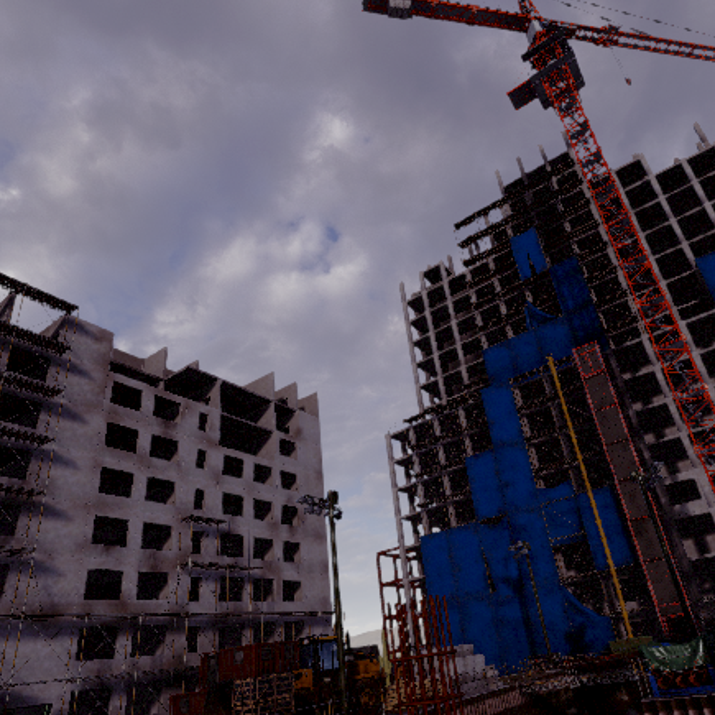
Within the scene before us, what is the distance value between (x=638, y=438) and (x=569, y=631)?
70.3 ft

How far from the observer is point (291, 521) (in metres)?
64.1

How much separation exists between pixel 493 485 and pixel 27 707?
45.9 m

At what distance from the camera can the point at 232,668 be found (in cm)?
3931

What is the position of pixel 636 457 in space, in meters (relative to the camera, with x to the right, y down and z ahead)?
(28.56, 10.32, 50.48)

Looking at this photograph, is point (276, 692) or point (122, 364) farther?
point (122, 364)

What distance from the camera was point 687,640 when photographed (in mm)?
21053

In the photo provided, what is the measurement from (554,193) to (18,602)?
76233mm

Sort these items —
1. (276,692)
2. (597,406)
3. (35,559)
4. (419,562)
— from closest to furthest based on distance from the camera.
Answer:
(276,692) → (35,559) → (597,406) → (419,562)

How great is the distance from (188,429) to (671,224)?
62.4 meters

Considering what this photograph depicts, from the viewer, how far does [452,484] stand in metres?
70.0

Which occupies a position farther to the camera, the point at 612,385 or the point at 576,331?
the point at 576,331

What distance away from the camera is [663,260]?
6498 cm

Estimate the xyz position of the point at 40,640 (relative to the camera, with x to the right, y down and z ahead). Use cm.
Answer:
(-2091, 1898, 3592)

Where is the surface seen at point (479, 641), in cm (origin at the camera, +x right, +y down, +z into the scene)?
(1338, 3117, 5433)

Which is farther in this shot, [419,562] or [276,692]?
[419,562]

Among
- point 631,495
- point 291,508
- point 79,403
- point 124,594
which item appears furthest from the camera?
point 291,508

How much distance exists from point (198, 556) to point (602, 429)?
42.2 meters

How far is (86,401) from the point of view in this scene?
150 feet

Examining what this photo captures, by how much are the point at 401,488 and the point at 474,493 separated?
12509mm

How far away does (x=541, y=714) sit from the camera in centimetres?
3693

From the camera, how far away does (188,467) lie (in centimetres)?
5078

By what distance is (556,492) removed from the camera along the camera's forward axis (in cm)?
5524
